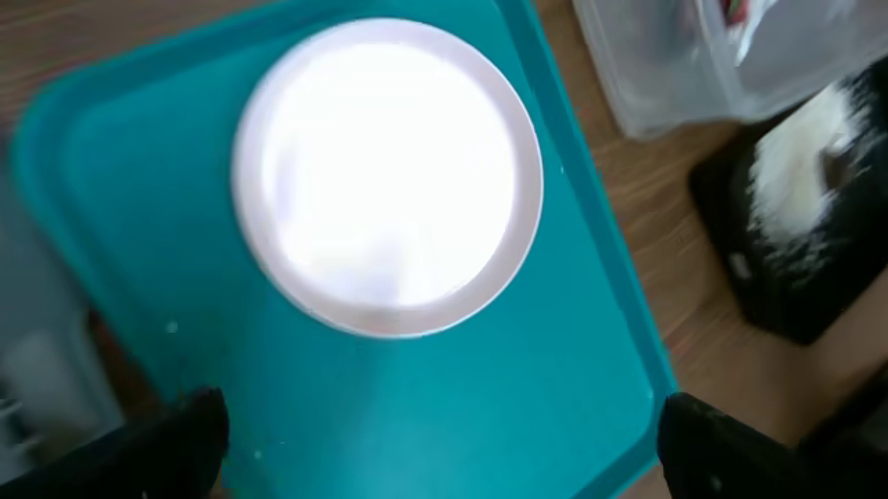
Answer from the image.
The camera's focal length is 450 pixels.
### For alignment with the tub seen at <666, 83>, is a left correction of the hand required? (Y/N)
N

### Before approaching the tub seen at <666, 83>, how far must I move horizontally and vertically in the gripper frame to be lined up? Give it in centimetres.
Move the gripper 15 cm right and 4 cm up.

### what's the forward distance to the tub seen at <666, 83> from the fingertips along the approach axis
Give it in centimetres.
That'd be 26 cm.

